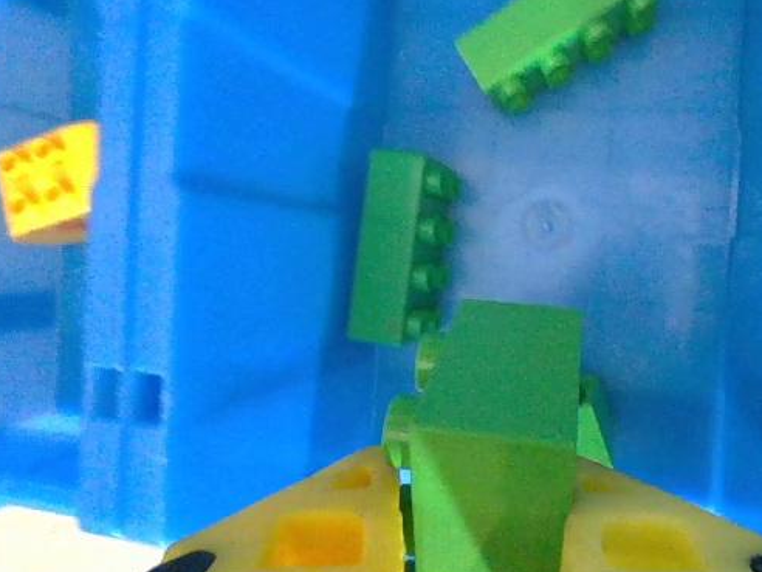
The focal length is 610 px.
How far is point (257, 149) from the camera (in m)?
0.157
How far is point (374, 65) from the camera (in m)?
0.219
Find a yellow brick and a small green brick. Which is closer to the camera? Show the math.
Yellow brick: at (45, 175), depth ~ 22.1 cm
Small green brick: at (493, 439), depth ~ 6.7 cm
Comparison: 6.7 < 22.1
Closer: small green brick
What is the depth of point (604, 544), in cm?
7.0
